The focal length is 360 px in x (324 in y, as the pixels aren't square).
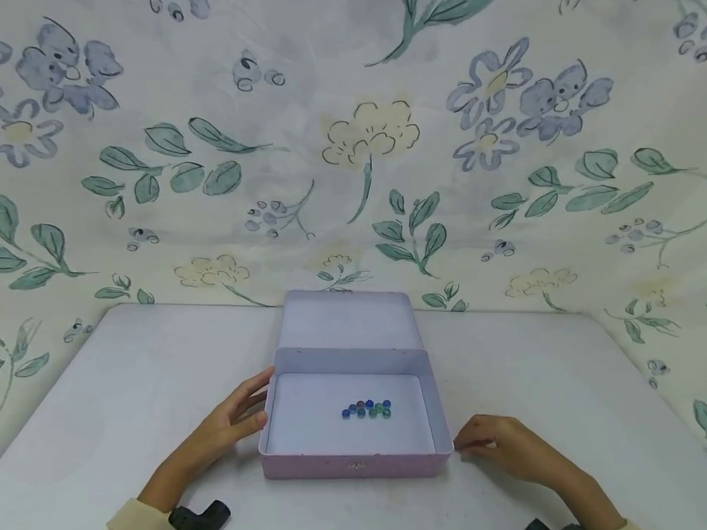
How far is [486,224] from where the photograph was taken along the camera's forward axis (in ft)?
2.03

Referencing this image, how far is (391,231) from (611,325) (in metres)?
0.50

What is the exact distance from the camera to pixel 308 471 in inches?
18.36

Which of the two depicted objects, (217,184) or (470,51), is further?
(217,184)

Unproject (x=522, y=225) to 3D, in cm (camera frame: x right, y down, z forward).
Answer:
(28.8, -7.5, 62.0)

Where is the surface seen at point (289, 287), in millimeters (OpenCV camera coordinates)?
(-121, 47, 681)

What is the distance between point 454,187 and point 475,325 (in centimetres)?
32.8

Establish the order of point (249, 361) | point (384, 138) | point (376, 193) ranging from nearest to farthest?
point (384, 138)
point (376, 193)
point (249, 361)

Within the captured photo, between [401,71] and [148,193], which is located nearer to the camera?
[401,71]

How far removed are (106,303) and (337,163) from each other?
0.52 meters

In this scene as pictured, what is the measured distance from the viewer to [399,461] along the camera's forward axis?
18.28 inches

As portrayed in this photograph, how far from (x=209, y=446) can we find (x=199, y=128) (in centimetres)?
43.8

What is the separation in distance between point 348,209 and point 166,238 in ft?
1.00

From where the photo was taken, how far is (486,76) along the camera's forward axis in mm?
438

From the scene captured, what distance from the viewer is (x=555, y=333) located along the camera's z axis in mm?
725

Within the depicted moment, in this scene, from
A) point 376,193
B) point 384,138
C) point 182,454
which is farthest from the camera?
point 376,193

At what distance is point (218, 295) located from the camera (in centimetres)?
69.3

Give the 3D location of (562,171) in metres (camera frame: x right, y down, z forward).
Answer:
(0.318, -0.158, 0.554)

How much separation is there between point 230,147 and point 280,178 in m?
0.08

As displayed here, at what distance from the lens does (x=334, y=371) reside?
590 millimetres

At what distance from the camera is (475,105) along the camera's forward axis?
468 millimetres

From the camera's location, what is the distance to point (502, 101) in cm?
48.0

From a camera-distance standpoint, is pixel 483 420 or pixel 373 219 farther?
pixel 373 219
